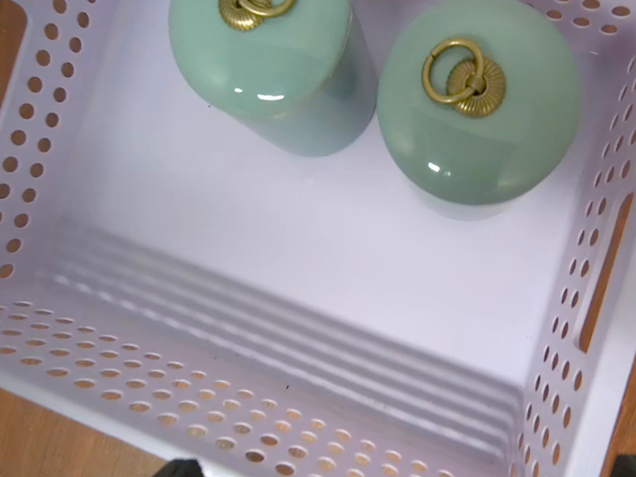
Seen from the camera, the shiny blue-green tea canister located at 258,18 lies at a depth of 7 in.
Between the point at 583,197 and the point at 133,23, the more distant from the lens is the point at 133,23.
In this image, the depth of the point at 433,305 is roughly 9 in.
